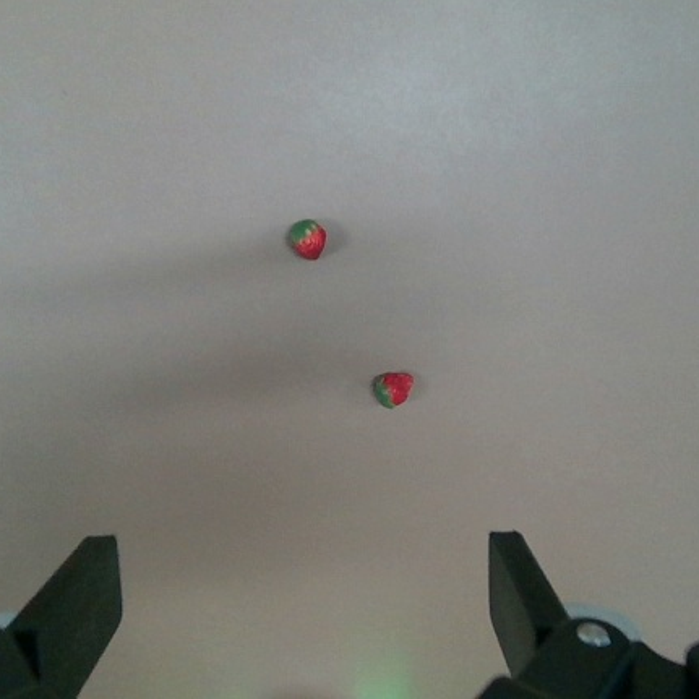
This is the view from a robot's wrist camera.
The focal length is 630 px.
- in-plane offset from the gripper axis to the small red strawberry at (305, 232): Left 0.9 inches, then up 3.3 inches
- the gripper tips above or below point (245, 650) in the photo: Above
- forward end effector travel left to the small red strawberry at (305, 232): 15.3 inches
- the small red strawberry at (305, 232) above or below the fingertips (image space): Above
